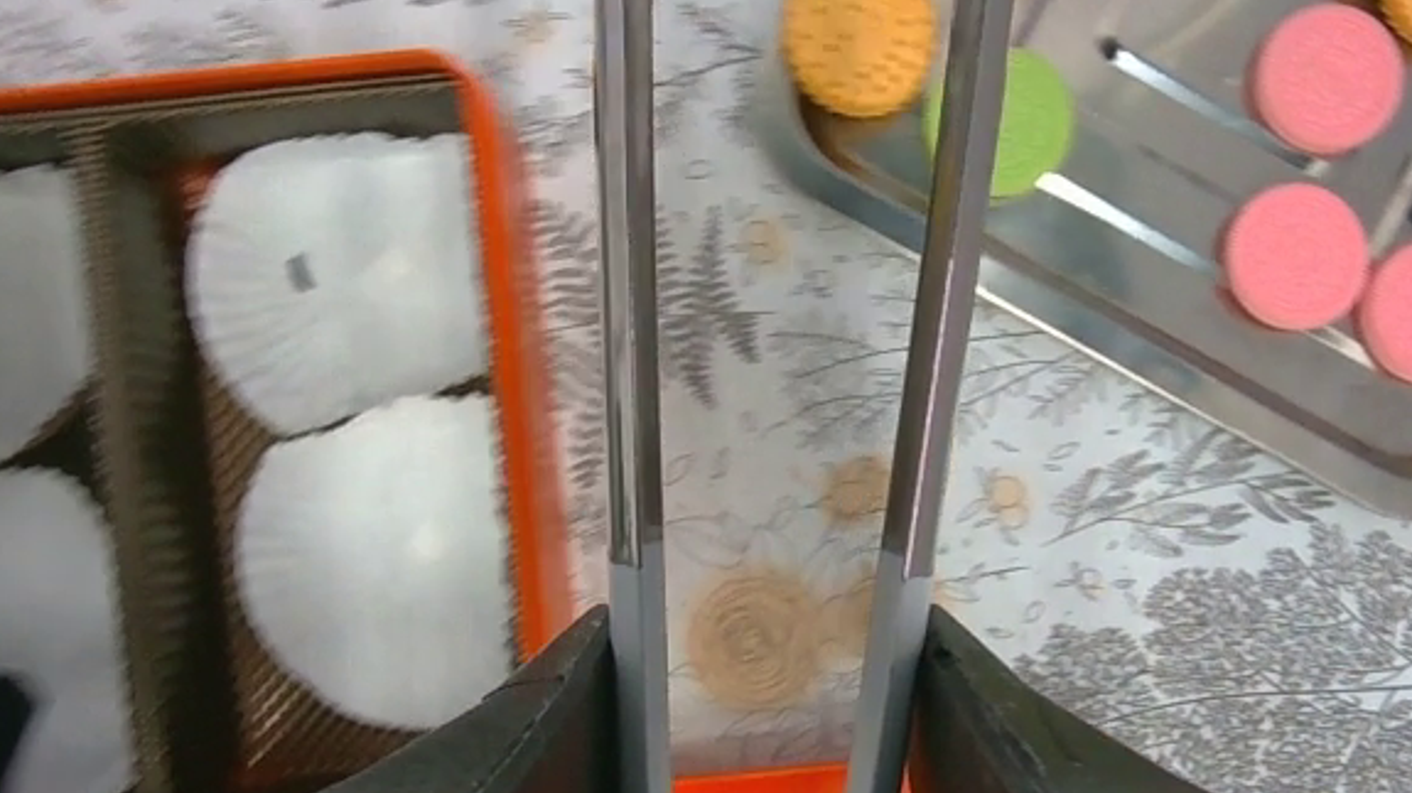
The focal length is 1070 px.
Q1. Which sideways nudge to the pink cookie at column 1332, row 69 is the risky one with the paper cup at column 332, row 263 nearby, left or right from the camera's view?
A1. Left

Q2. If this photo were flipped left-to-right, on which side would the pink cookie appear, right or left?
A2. Left

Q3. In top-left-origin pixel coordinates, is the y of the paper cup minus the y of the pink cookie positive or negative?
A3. Positive

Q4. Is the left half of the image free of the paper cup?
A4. No

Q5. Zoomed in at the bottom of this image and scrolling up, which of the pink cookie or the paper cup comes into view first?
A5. The paper cup

